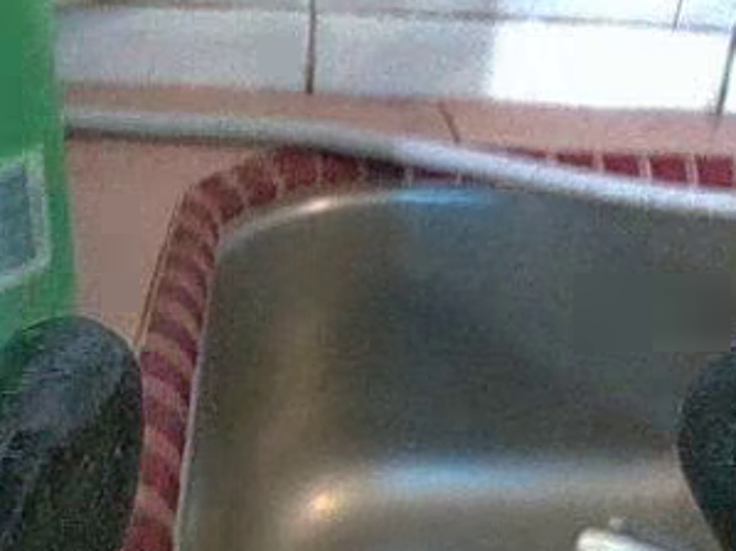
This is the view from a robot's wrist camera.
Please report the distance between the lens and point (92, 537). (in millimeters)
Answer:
about 85 mm
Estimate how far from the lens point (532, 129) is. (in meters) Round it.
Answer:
about 0.42 m
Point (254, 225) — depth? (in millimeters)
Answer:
about 337 mm
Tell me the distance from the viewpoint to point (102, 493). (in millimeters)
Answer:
about 88 mm
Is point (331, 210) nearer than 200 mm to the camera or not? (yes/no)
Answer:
no
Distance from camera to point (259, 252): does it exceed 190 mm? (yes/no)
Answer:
yes
